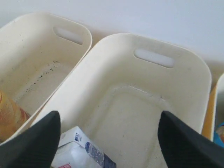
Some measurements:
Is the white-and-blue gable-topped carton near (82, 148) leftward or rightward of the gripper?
left

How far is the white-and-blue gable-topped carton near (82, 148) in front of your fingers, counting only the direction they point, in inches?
3.3in

